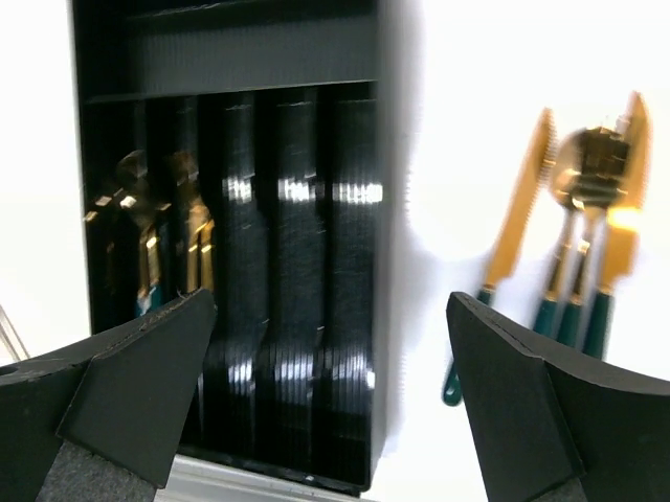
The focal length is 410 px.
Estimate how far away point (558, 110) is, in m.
0.241
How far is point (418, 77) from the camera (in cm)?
26.2
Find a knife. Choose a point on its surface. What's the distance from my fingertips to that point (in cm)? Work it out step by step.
Where the fingertips would meet: pixel (327, 300), depth ≈ 14.9 cm
Knife: pixel (624, 213), depth ≈ 23.5 cm
Ahead = object depth - fingertip depth = 23.5 - 14.9 = 8.6 cm
Right of the fingertips ≈ 16.8 cm
Down from the fingertips ≈ -3.9 cm
Total distance = √(ahead² + right² + down²) = √(8.6² + 16.8² + (-3.9)²) = 19.3 cm
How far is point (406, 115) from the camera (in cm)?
26.7
